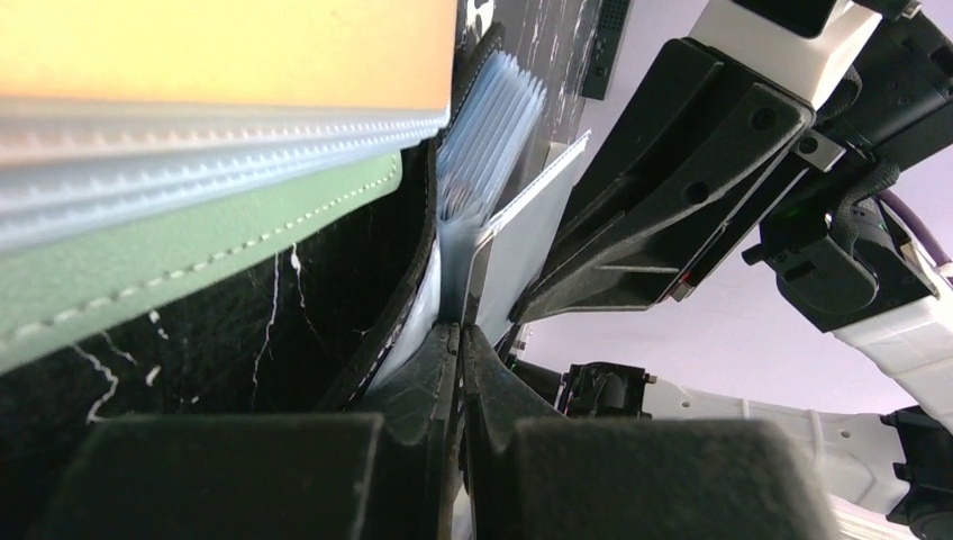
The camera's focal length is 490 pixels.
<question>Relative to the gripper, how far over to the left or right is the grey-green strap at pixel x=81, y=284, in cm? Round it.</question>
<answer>left by 3</answer>
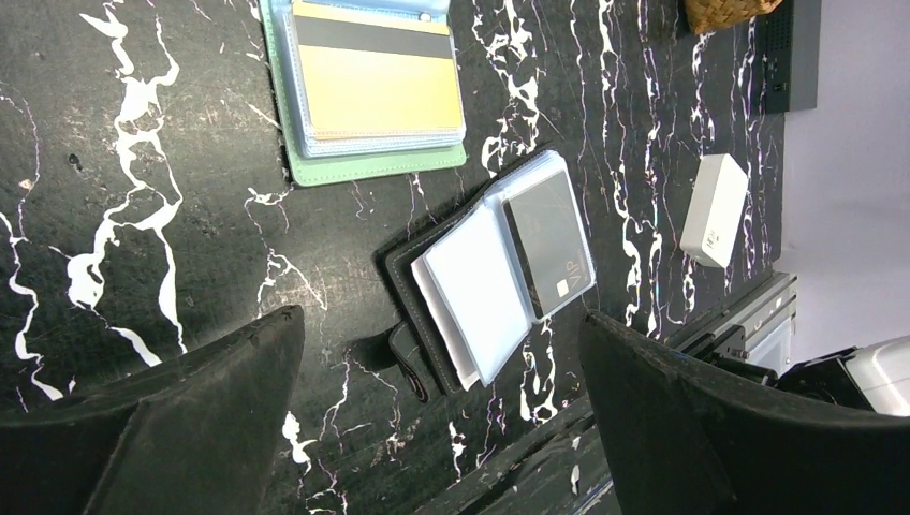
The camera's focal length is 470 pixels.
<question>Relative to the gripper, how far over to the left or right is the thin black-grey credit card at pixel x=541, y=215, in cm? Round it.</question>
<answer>right by 6</answer>
